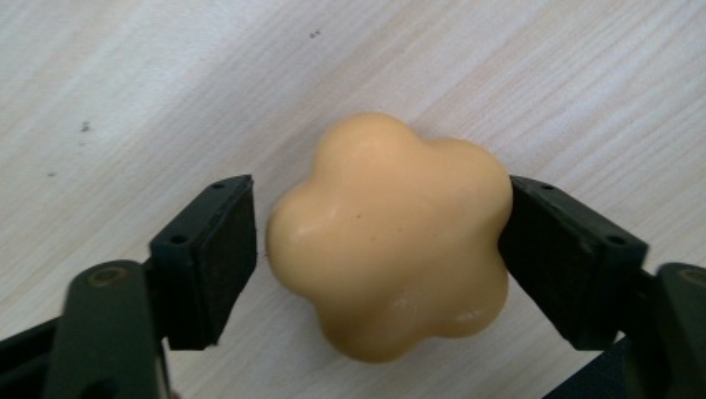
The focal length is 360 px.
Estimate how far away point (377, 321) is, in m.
0.081
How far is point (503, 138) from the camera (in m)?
0.116
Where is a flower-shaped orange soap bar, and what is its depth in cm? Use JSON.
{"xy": [385, 228], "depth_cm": 7.6}
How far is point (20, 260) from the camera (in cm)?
11.9
